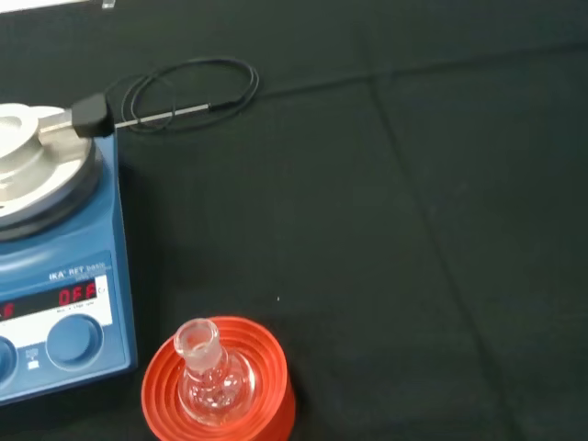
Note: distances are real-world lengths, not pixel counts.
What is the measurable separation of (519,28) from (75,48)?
1.878 ft

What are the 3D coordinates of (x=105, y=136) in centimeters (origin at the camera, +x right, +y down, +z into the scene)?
(-15.8, -7.0, 46.5)

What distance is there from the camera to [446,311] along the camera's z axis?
0.435 meters

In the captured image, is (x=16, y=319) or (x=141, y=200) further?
(x=141, y=200)

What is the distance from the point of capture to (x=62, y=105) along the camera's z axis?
67.4cm

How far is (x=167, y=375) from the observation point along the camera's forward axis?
1.237 feet

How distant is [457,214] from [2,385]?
0.385 m

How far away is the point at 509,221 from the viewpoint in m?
0.489

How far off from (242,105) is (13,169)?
0.271 metres

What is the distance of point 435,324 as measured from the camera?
0.429 metres

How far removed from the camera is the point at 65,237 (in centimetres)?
44.6

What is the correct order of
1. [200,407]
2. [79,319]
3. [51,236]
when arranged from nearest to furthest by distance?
[200,407] → [79,319] → [51,236]

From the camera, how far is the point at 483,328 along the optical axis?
1.388 ft

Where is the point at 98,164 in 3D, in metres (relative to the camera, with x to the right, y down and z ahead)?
(-0.172, -0.049, 0.490)

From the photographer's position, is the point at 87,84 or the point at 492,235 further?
the point at 87,84

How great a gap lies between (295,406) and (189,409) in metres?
0.076

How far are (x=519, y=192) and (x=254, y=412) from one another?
313 millimetres

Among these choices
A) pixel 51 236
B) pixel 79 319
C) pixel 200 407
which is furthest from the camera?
pixel 51 236

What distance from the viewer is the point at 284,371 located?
36.0 cm

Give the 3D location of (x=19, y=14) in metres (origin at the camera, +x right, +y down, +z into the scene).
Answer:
(-0.412, -0.309, 0.843)

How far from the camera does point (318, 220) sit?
20.17 inches

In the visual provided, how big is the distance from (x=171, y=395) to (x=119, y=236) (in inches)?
5.82

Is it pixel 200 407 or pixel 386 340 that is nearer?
pixel 200 407
